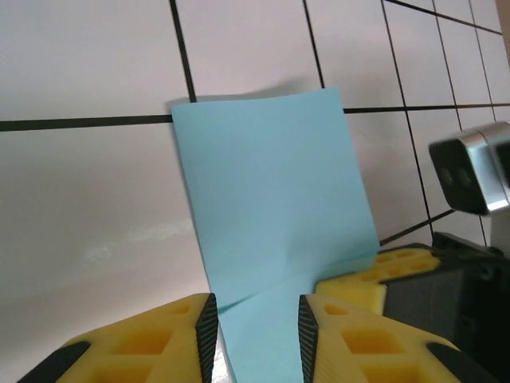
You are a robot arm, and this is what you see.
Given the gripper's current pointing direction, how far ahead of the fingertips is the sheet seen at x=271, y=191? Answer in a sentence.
Along the tool axis, the sheet seen at x=271, y=191 sits beyond the tool tip by 0.097 metres.
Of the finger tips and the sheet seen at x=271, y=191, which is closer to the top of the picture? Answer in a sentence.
The sheet seen at x=271, y=191 is closer to the top edge than the finger tips.
